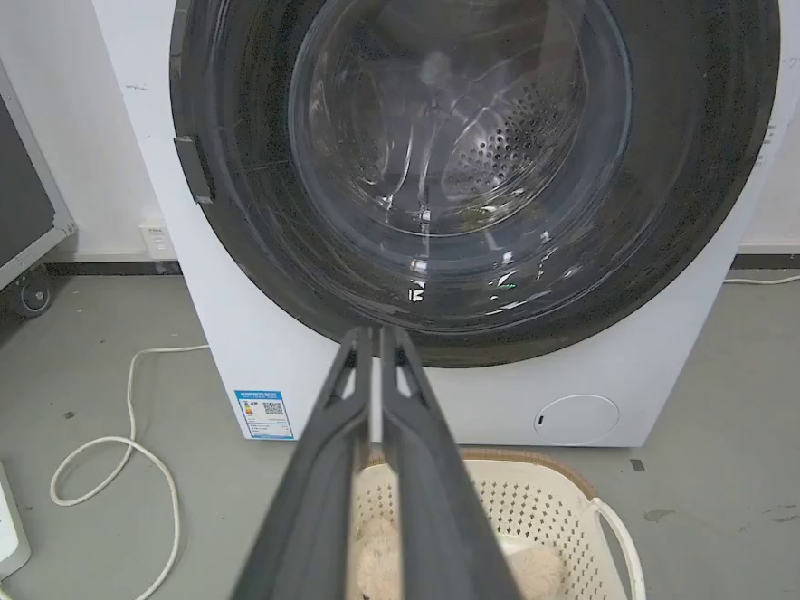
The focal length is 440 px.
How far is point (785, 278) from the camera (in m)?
0.98
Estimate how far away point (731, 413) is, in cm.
71.4
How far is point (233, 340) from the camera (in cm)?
56.3
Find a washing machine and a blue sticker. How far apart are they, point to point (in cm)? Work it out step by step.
Washing machine: at (461, 170), depth ≈ 46.7 cm
Blue sticker: at (261, 404), depth ≈ 63.4 cm
Gap in the image plane ≈ 38.2 cm
Depth gap = 63.4 − 46.7 = 16.7 cm
Straight-line distance = √(gap in the image plane² + depth gap²) = √(38.2² + 16.7²) = 41.7 cm
